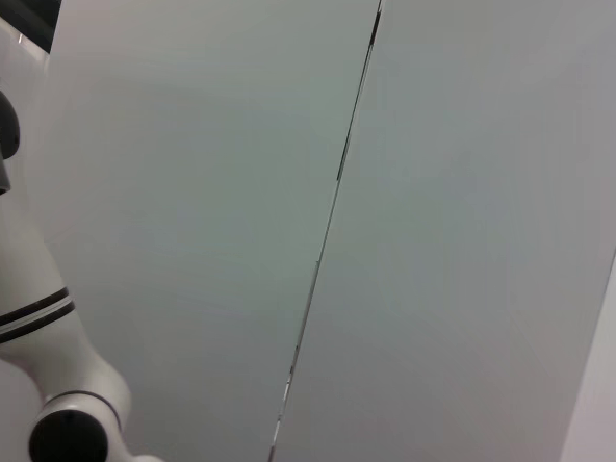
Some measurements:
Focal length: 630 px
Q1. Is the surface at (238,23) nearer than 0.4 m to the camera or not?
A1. no

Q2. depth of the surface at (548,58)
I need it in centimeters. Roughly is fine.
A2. 86 cm

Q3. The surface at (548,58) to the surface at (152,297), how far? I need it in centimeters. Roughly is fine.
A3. 62 cm

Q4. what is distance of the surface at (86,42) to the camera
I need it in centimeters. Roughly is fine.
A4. 82 cm

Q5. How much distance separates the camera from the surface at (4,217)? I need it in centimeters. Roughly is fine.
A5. 51 cm

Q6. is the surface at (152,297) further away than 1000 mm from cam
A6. no

